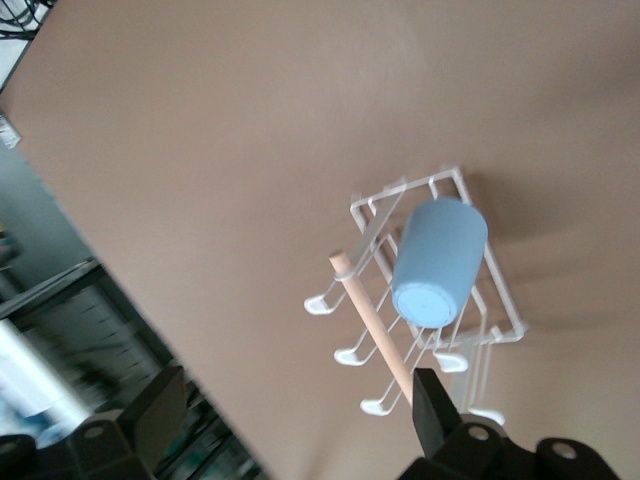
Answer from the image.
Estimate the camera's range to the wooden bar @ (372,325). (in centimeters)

The wooden bar @ (372,325) sits about 32.6 cm away.

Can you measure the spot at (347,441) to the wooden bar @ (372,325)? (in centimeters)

About 55.8 cm, straight-line.

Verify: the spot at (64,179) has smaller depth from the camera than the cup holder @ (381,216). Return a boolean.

false

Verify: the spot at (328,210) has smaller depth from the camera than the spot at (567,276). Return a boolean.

false

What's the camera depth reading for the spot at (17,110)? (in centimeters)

Its depth is about 68.2 cm.

